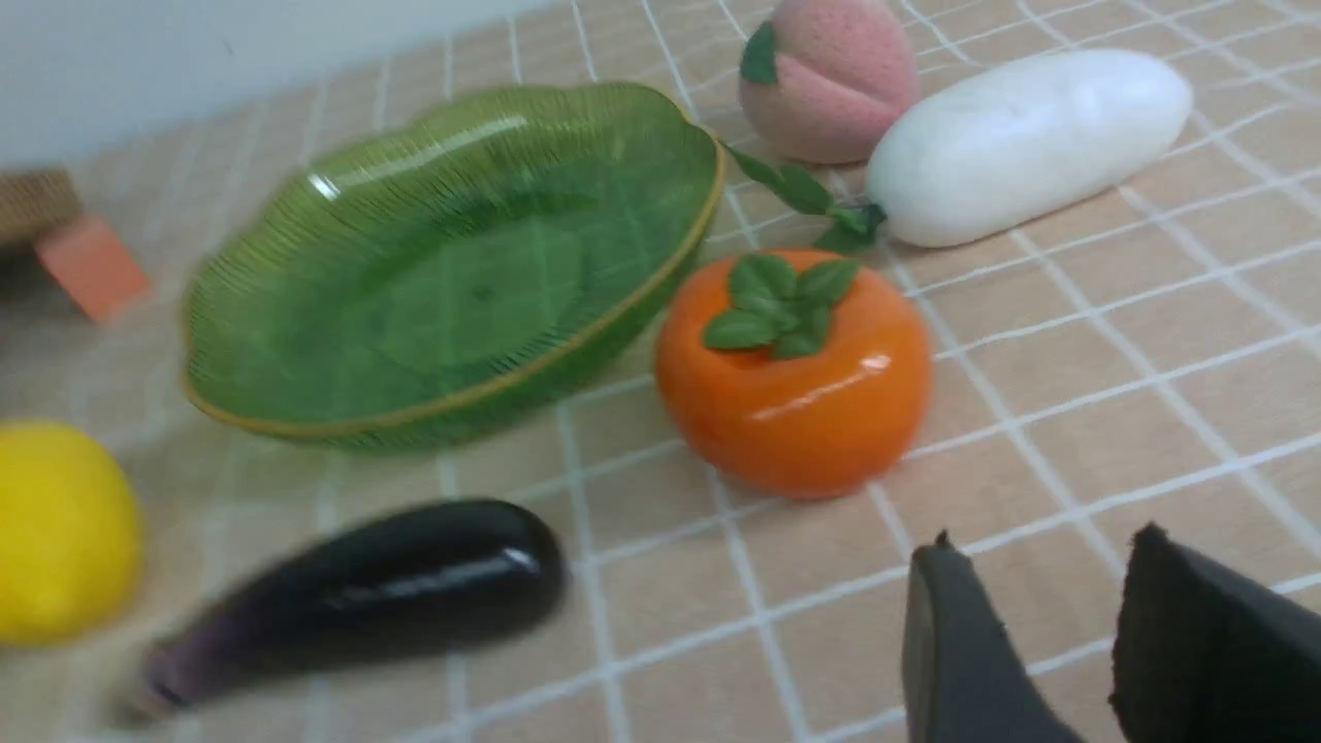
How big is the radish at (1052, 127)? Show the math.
True span ≈ 12.4 cm
Edge pixels: (871, 200), (1181, 77)
Span in pixels = sqrt((1181 - 871)^2 + (200 - 77)^2) = 334 px
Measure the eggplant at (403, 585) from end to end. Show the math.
True span ≈ 13.5 cm
Edge pixels: (158, 641), (562, 550)
Span in pixels = sqrt((562 - 158)^2 + (641 - 550)^2) = 414 px
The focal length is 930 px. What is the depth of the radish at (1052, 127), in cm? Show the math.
Distance = focal length * true span / span in pixels = 930 * 12.4 / 334 = 34.5 cm
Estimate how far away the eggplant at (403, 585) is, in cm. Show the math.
Distance = focal length * true span / span in pixels = 930 * 13.5 / 414 = 30.3 cm
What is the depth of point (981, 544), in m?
0.269
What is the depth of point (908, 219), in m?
0.356
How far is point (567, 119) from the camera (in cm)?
48.3
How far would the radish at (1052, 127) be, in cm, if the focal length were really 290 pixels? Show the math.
Distance = focal length * true span / span in pixels = 290 * 12.4 / 334 = 10.8 cm
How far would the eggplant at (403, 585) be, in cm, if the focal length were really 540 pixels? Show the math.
Distance = focal length * true span / span in pixels = 540 * 13.5 / 414 = 17.6 cm
